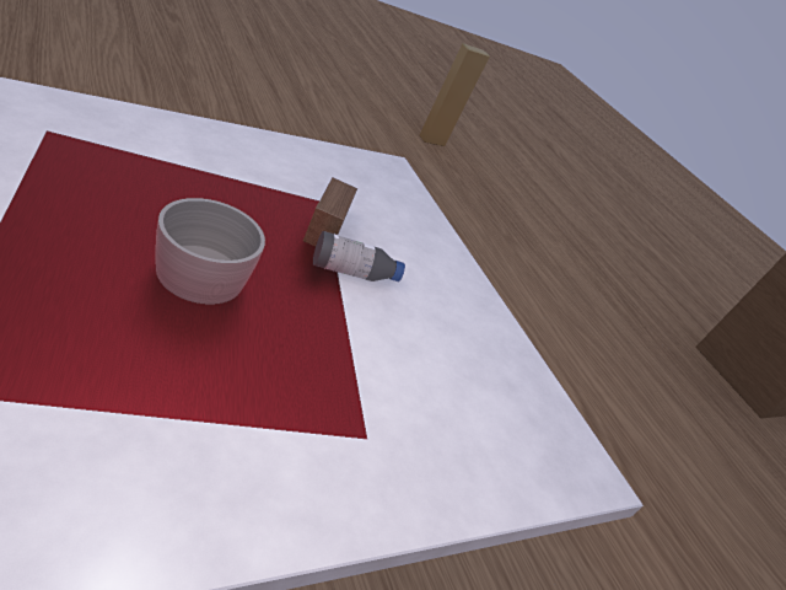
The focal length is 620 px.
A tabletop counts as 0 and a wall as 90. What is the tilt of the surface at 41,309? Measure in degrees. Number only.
0

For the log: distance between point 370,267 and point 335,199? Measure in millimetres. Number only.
126

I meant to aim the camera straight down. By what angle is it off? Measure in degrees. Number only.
56

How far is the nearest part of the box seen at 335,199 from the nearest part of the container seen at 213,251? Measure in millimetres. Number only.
127

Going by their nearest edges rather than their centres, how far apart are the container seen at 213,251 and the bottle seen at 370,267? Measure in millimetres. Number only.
102

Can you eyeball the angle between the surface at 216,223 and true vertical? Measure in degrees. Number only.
6

